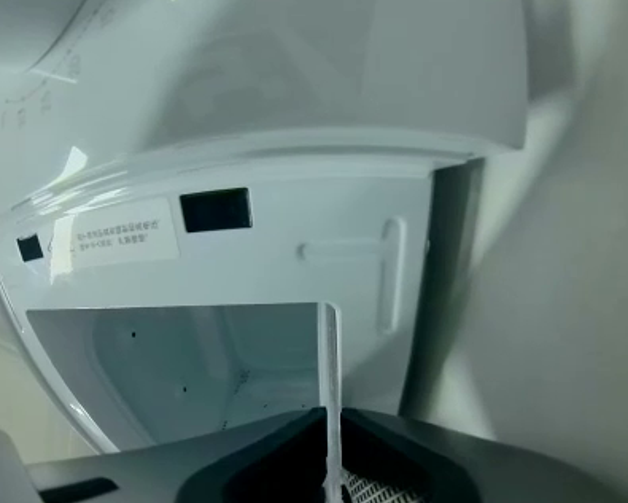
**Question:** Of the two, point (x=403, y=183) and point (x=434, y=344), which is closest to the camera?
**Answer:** point (x=403, y=183)

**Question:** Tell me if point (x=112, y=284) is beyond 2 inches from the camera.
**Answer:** Yep.

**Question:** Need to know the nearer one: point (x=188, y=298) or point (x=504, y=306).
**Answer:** point (x=504, y=306)

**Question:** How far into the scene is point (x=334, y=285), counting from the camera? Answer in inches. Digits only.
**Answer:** 3.0

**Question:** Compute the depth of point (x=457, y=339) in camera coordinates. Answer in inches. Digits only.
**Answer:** 3.2

